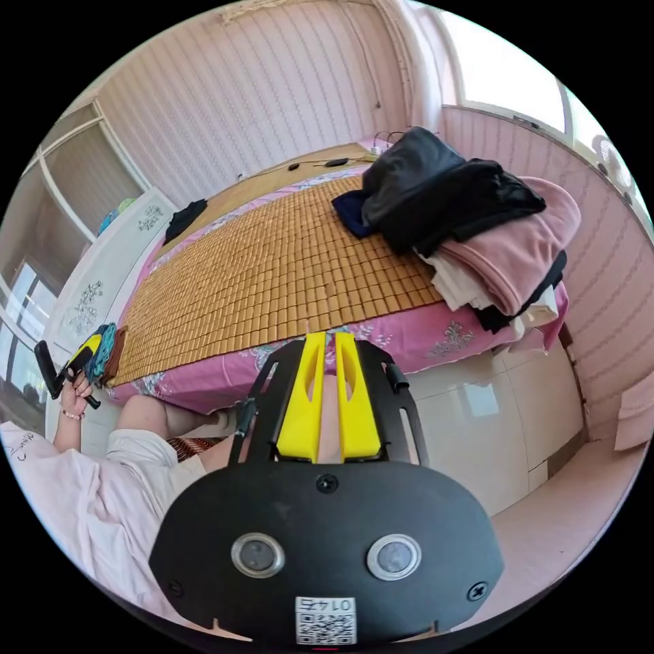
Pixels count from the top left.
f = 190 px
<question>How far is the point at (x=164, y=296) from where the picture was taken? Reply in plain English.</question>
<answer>It's roughly 68.1 centimetres from the lens.</answer>
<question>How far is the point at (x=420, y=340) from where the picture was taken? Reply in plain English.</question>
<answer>It's roughly 32.7 centimetres from the lens.</answer>
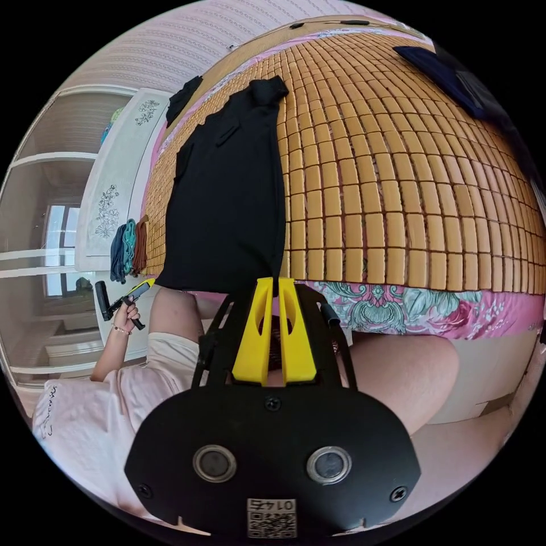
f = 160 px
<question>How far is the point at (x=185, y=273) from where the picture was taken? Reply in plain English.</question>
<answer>It's roughly 32.7 centimetres from the lens.</answer>
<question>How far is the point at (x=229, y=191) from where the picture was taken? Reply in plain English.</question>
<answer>It's roughly 25.6 centimetres from the lens.</answer>
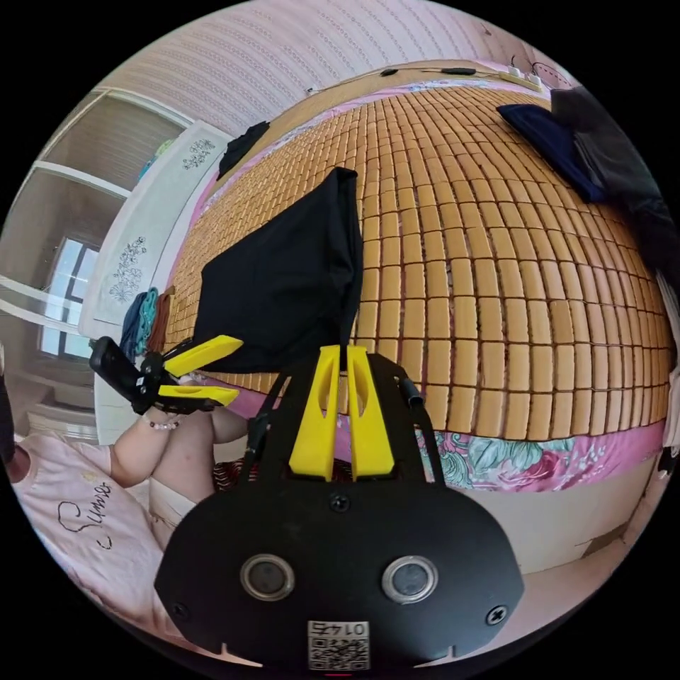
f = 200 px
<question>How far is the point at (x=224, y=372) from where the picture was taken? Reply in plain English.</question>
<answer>It's roughly 31.3 centimetres from the lens.</answer>
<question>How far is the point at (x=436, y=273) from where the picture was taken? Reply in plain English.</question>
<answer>It's roughly 16.7 centimetres from the lens.</answer>
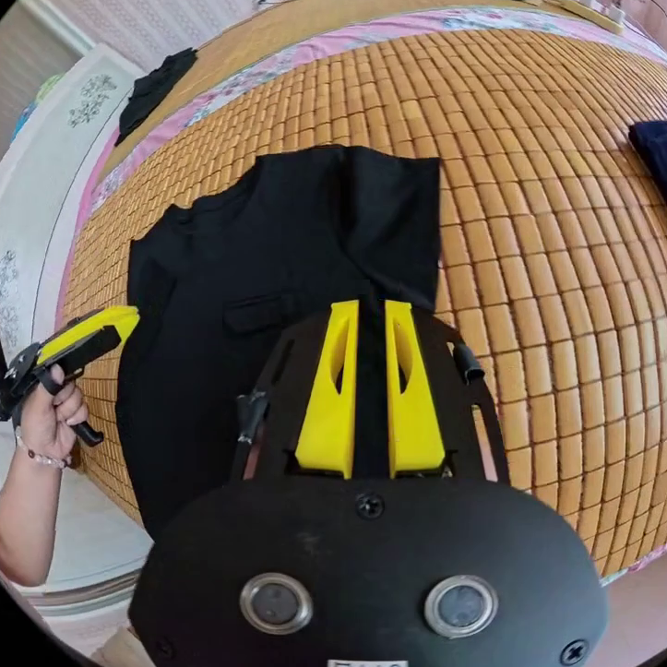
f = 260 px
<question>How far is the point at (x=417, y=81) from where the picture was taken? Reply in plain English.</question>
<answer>It's roughly 22.1 centimetres from the lens.</answer>
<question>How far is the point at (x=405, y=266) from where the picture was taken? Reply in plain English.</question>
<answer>It's roughly 20.2 centimetres from the lens.</answer>
